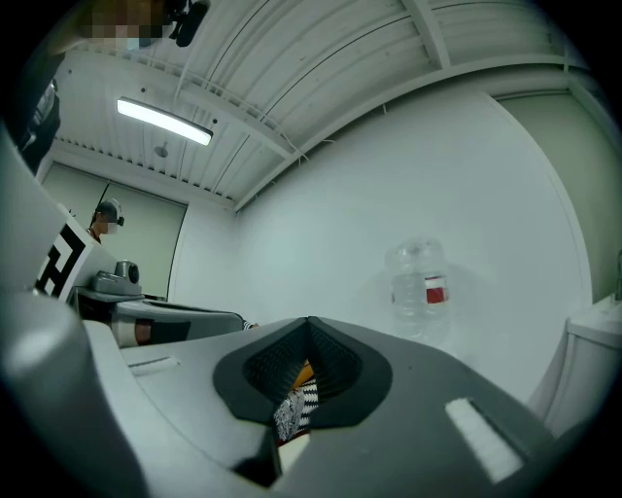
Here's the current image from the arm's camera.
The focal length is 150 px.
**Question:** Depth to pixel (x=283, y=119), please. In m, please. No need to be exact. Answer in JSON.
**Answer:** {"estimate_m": 1.3}

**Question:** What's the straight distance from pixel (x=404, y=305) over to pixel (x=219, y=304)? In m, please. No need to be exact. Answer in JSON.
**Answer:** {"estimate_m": 2.8}

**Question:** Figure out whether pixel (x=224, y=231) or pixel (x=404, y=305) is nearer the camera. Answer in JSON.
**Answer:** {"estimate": "pixel (x=404, y=305)"}

